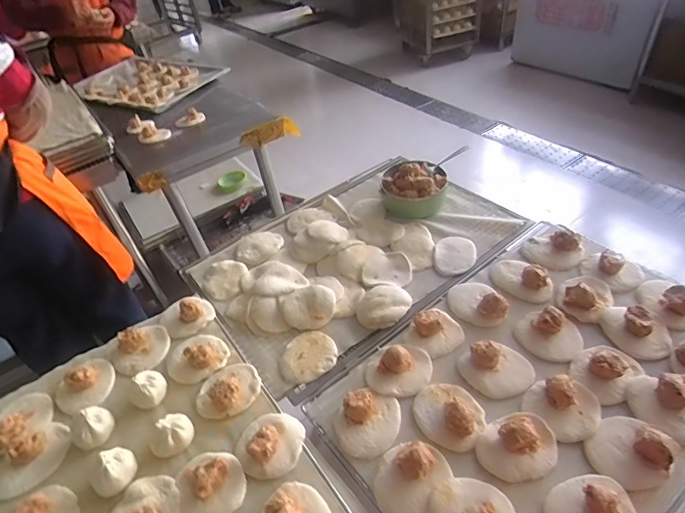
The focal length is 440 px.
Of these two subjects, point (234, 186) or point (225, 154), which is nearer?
point (225, 154)

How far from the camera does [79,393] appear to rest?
2.312 feet

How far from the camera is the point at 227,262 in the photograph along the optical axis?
89.8 centimetres

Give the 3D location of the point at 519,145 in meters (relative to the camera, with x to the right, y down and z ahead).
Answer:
(1.075, -0.672, 2.613)

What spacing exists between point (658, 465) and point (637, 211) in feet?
6.482

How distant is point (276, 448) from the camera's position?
58.1 cm

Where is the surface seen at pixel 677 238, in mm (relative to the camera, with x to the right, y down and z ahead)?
(1498, -82, 1899)

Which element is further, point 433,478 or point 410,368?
point 410,368

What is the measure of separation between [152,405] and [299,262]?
14.19 inches

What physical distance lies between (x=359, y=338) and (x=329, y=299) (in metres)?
0.088

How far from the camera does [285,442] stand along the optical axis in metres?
0.591

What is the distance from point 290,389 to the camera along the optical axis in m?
0.682

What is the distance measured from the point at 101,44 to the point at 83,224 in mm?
1334

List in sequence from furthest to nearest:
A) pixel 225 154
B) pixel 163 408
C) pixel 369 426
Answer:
pixel 225 154
pixel 163 408
pixel 369 426

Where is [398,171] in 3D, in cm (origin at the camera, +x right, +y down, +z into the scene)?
(12.4, -18.8, 96.5)

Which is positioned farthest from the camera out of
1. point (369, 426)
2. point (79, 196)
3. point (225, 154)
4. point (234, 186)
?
point (234, 186)

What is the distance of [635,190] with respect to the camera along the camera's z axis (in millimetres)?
2066

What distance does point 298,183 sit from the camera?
2.369 meters

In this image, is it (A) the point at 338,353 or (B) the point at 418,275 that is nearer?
(A) the point at 338,353

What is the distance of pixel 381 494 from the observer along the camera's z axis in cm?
53.2

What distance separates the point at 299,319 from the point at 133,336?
0.907ft

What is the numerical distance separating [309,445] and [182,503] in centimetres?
16.8

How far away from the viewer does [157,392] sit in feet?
2.170
